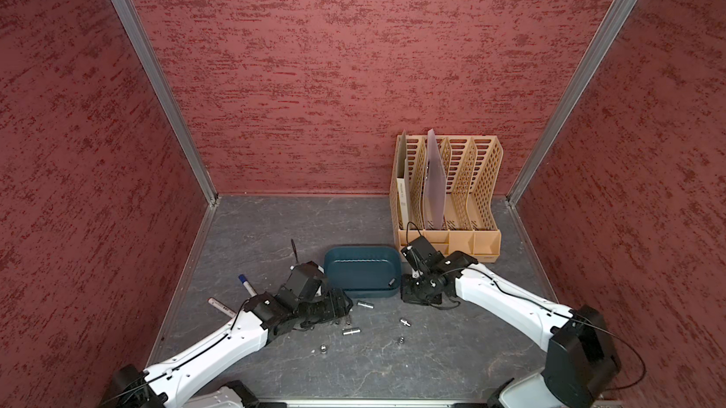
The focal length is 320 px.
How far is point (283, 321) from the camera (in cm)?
57.3
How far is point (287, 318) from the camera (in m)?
0.584
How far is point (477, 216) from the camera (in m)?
1.173
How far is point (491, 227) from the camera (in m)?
1.064
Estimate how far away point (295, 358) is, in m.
0.848
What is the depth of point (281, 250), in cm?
107.3
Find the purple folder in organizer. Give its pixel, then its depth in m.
(433, 214), 1.171 m
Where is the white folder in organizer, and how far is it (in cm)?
(403, 189), 88.3 cm
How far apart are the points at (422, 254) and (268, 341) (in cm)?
35.3
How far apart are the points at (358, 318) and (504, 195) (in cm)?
79.9
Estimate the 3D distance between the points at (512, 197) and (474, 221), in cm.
23.1
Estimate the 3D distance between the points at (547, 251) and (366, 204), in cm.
64.5
